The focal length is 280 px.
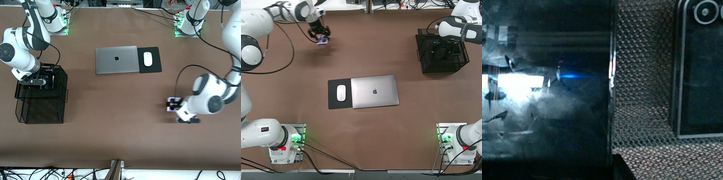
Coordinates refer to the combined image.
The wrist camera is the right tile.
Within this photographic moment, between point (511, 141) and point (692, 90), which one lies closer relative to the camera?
point (511, 141)

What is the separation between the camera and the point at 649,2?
273mm

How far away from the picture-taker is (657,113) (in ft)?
1.045

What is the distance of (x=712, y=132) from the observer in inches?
6.61

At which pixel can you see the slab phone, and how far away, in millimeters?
(543,78), 130 millimeters

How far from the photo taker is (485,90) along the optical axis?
0.127 m

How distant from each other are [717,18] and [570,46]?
74 mm

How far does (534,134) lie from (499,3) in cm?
6.5

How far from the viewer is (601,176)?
0.137m

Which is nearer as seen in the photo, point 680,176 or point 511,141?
point 511,141

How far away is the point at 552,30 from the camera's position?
0.129 m

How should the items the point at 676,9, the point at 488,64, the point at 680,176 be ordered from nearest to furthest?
the point at 488,64
the point at 676,9
the point at 680,176

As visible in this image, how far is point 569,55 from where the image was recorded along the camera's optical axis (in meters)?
0.131

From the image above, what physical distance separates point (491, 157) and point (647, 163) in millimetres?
152

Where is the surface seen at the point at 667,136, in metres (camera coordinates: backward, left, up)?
(-0.292, -0.063, -0.045)

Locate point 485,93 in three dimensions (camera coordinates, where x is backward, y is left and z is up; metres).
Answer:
(-0.127, 0.056, -0.002)

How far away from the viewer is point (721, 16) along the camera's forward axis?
14.2 centimetres

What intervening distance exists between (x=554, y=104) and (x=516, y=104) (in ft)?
0.060
